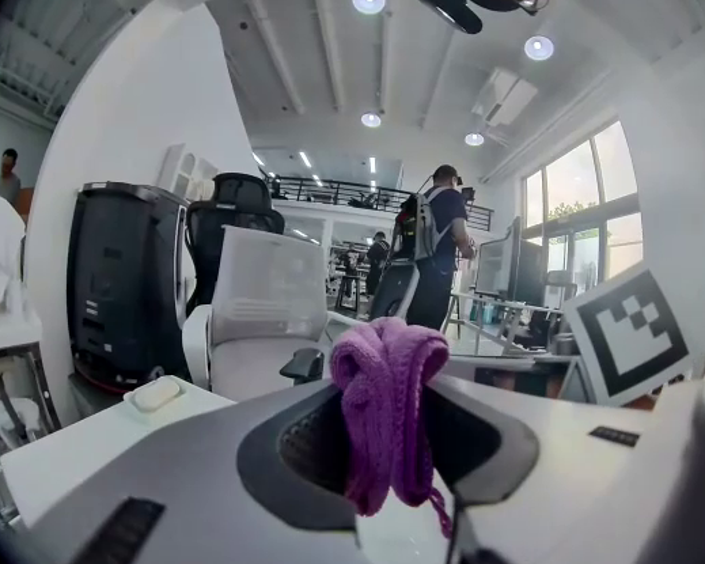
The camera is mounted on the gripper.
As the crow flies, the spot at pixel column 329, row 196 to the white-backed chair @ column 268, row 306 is 596 centimeters.
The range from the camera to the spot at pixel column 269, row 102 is 476 centimeters.
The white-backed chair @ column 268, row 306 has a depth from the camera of 83 centimeters.
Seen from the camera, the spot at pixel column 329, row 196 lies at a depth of 611 centimeters.
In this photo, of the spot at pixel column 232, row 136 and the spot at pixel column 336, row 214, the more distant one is the spot at pixel column 336, row 214.
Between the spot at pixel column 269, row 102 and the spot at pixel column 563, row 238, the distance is 842 centimeters.
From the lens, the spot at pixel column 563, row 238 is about 299 centimeters away.
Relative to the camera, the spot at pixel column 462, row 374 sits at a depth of 13 centimeters.
